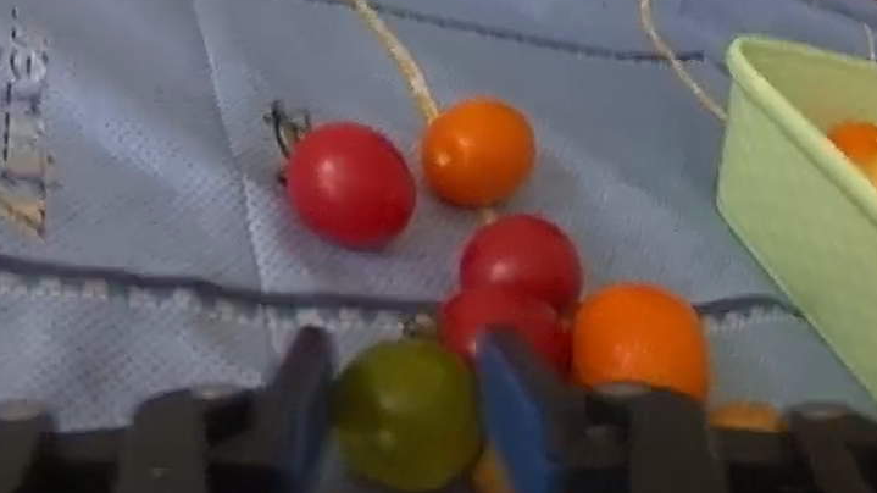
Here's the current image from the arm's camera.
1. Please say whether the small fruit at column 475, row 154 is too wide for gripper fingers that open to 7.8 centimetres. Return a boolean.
false
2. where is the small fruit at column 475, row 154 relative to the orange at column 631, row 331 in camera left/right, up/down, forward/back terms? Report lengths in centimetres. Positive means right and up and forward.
[-2.8, 3.5, 6.4]
